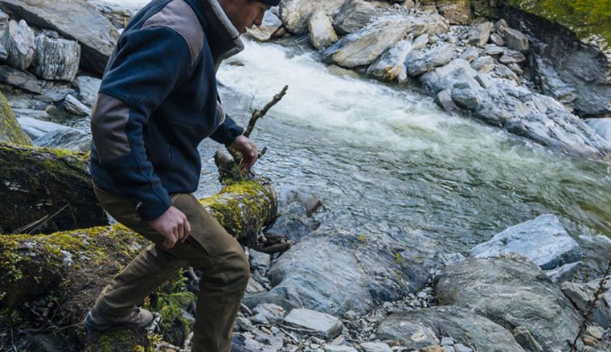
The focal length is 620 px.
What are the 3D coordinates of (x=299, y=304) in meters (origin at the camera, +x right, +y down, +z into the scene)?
(-0.05, 1.13, 5.46)

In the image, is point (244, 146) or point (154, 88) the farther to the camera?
point (244, 146)

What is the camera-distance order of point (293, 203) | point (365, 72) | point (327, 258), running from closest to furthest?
point (327, 258) < point (293, 203) < point (365, 72)

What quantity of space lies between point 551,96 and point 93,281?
17.5 m

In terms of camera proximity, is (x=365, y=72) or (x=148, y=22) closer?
(x=148, y=22)

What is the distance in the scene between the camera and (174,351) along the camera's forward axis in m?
3.73

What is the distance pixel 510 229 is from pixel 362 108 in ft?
20.8

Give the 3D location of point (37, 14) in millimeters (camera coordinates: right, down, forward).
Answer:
(-5522, -3337, 12832)

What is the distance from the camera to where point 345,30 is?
60.8ft

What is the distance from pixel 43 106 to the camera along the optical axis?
1096cm

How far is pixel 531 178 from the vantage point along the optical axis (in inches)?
496

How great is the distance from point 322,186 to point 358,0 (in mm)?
10796

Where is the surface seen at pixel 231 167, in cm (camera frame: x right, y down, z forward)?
(-82, -9, 692)

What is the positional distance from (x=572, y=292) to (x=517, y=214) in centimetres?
407

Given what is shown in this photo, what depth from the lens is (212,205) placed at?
224 inches

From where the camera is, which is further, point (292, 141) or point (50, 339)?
point (292, 141)

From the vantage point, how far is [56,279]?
11.6 ft

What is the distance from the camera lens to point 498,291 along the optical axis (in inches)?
251

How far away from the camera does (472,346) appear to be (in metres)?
5.10

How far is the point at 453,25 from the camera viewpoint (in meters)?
21.5

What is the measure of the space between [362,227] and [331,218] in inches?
19.3

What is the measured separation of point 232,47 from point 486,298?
4377mm

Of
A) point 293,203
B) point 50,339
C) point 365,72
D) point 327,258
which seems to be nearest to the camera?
point 50,339
